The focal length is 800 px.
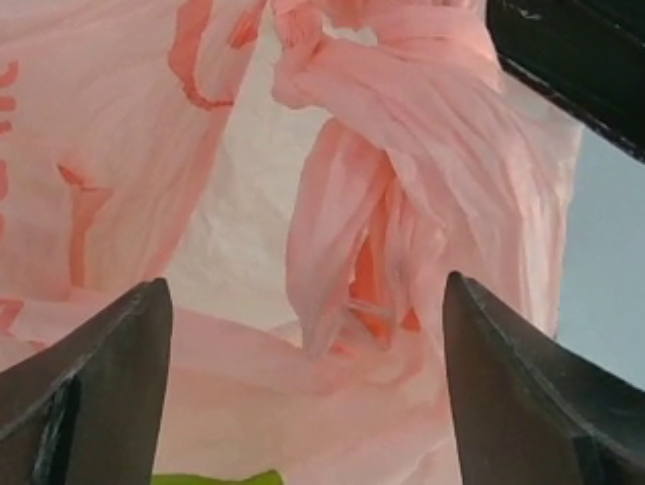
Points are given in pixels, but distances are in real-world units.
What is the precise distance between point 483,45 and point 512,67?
0.034 meters

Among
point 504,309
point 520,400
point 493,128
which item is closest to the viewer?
point 520,400

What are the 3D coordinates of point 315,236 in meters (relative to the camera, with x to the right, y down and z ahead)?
(-0.002, -0.002, 0.188)

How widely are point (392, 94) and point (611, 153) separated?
1.839 feet

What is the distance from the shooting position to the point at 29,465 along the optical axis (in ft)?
0.254

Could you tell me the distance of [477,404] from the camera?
12.3 cm

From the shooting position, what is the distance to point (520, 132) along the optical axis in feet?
0.571

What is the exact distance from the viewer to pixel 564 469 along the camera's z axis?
8.1 cm

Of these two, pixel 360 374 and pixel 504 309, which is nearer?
pixel 504 309

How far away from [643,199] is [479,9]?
1.837 feet

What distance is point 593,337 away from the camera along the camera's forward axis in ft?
2.594

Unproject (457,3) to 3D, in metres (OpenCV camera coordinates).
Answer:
(0.032, -0.057, 0.188)

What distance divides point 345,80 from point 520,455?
0.108 m

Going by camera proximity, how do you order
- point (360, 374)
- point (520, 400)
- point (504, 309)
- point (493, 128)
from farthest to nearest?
1. point (360, 374)
2. point (493, 128)
3. point (504, 309)
4. point (520, 400)

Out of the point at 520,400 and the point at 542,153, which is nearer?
the point at 520,400

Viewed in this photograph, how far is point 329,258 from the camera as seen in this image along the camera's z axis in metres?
0.187

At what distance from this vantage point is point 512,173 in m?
0.172

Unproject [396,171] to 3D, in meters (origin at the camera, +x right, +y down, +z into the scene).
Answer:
(0.017, -0.016, 0.180)

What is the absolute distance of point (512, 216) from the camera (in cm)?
17.2

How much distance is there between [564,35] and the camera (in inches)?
8.10

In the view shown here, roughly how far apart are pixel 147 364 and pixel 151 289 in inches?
0.69

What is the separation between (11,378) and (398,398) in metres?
0.114
